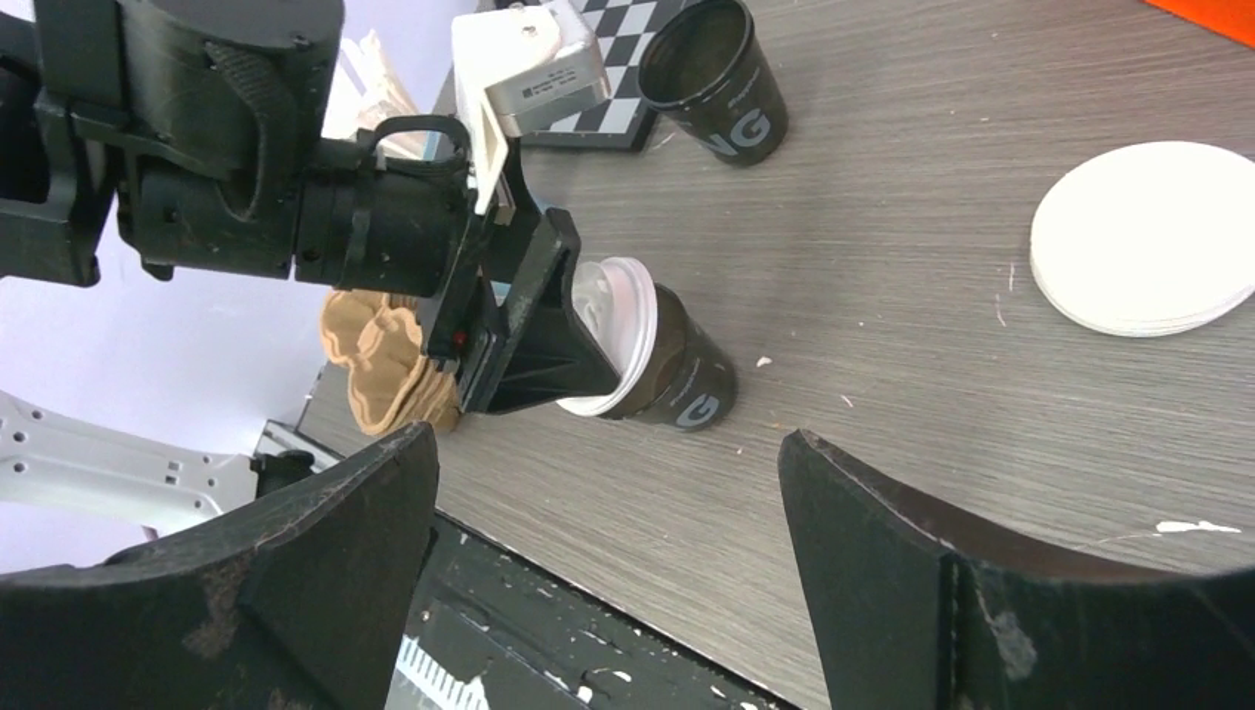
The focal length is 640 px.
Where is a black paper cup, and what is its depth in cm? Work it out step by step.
Location: (712, 40)
Opposite edges: (655, 109), (768, 66)
Apparent size = √((768 - 655)² + (109 - 66)²) = 121 px
Real size ≈ 8.2 cm
Depth = focal length × real size / apparent size = 640 × 8.2 / 121 = 43.4 cm
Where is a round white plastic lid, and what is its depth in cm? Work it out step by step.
Location: (1143, 221)
Opposite edges: (1142, 144), (1142, 336)
Apparent size = 336 - 144 = 192 px
Real size ≈ 9.4 cm
Depth = focal length × real size / apparent size = 640 × 9.4 / 192 = 31.3 cm
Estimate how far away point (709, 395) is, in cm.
40.3
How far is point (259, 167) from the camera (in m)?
0.199
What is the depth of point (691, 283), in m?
0.495
